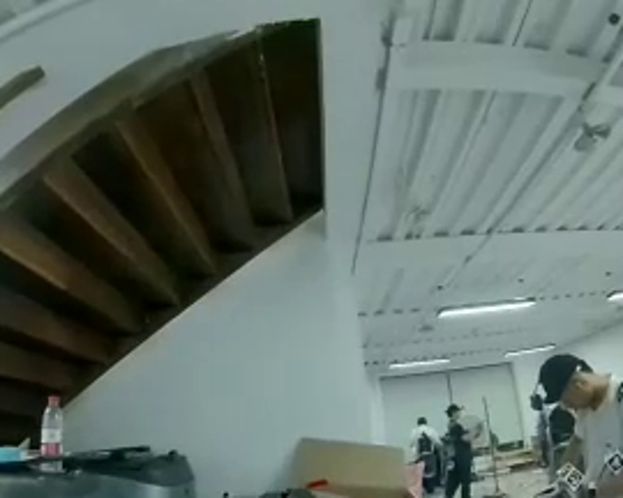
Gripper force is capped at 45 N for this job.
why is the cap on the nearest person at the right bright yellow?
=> It isn't yellow, it's black.
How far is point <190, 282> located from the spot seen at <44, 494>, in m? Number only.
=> 1.50
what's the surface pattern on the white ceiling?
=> parallel ridges, like corrugated panels
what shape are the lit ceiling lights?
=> long, thin strips
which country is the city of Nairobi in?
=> Nairobi is in Kenya.
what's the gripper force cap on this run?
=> The gripper force is capped at 45 N.
